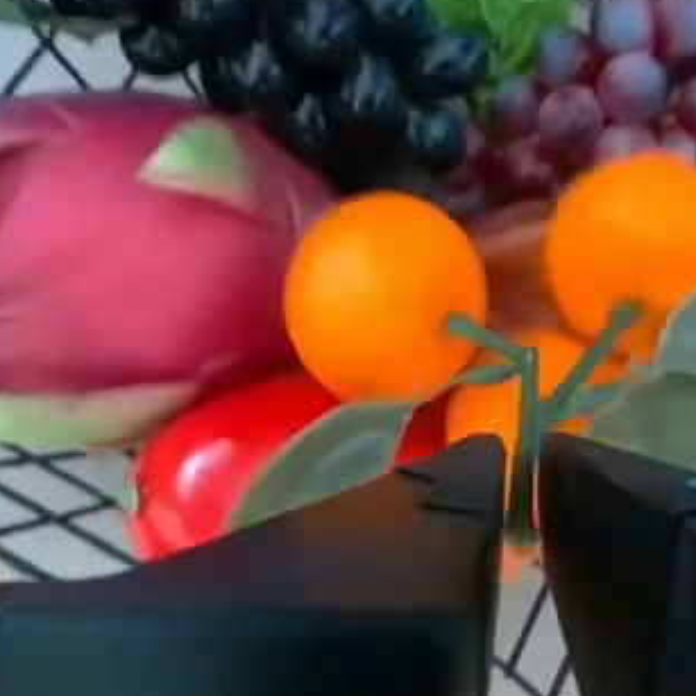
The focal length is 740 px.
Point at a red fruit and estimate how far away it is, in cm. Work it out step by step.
Pixel: (633, 78)
Edges: (632, 53), (632, 123)
Size in the image = 123 - 53 = 70 px
True size ≈ 1.7 cm
Distance from the camera = focal length * true size / size in the image = 740 * 1.7 / 70 = 18.0 cm
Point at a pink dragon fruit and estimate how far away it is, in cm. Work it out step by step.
Pixel: (69, 304)
Edges: (27, 98), (27, 443)
Size in the image = 443 - 98 = 345 px
True size ≈ 6.1 cm
Distance from the camera = focal length * true size / size in the image = 740 * 6.1 / 345 = 13.1 cm
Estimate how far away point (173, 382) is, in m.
0.13
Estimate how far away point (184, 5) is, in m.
0.14
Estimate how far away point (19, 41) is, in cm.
24.3
